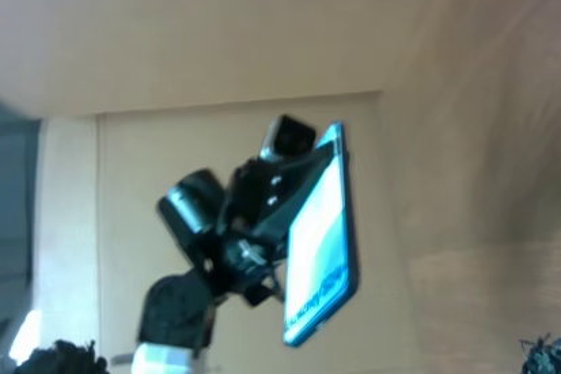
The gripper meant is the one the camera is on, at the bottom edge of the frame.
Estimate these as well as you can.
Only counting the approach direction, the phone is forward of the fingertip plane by 0.13 m.
